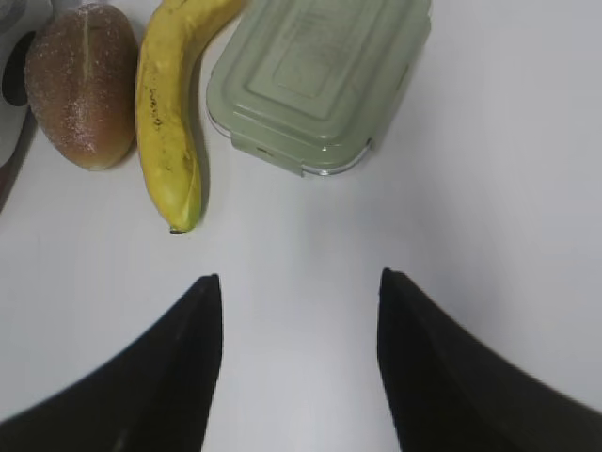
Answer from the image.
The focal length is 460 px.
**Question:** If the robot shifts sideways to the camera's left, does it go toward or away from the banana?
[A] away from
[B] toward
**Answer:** [B] toward

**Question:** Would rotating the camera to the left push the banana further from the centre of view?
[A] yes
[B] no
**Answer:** [B] no

